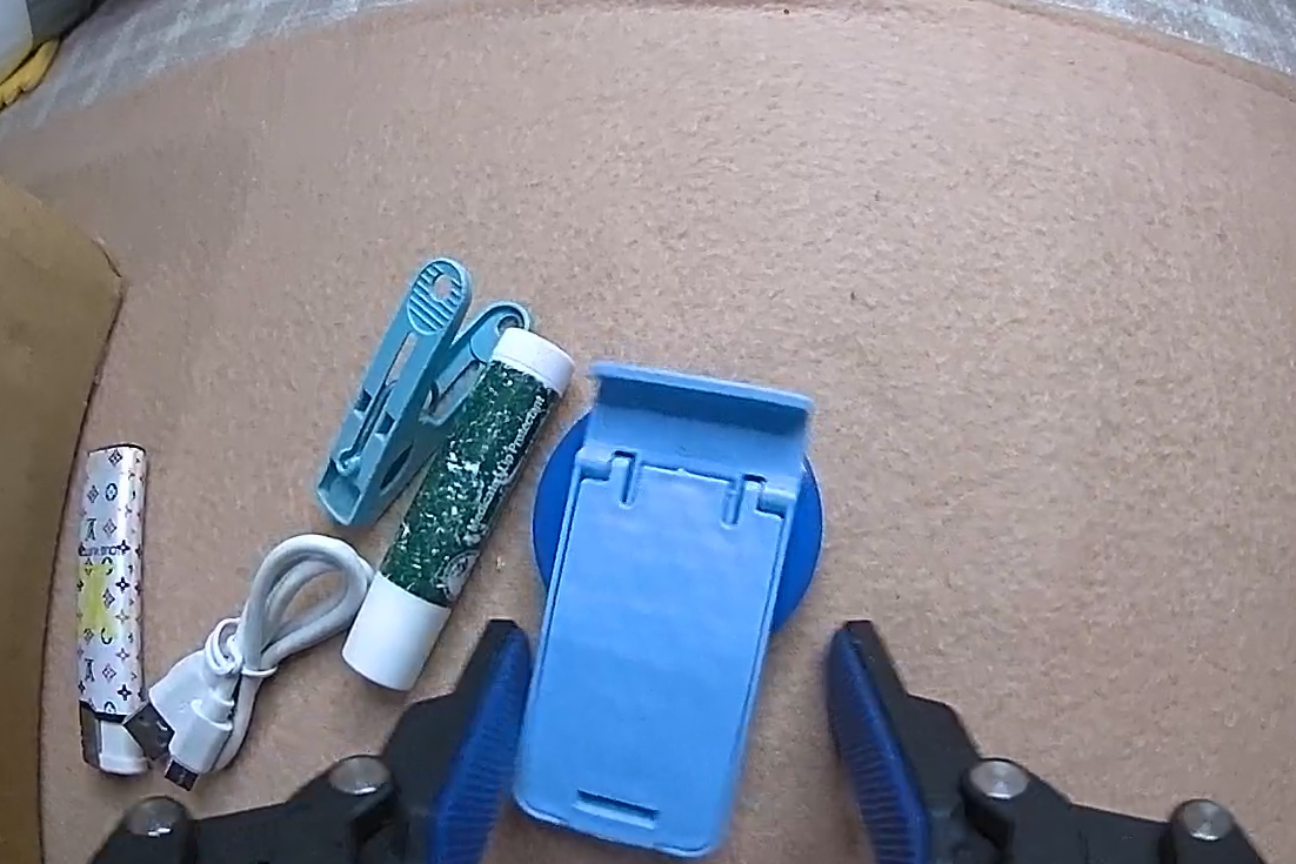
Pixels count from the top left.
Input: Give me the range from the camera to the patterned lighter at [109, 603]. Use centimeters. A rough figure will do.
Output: Looks like 13 centimeters.
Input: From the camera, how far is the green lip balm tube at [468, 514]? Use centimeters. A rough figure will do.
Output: That's 13 centimeters.
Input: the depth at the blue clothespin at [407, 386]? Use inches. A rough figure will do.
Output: 5 inches.
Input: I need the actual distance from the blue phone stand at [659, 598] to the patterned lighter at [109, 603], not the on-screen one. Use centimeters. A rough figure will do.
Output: Estimated: 14 centimeters.
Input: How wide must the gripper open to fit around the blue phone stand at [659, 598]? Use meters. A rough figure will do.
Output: Approximately 0.04 meters.
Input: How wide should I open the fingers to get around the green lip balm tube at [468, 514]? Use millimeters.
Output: That'd be about 15 millimeters.
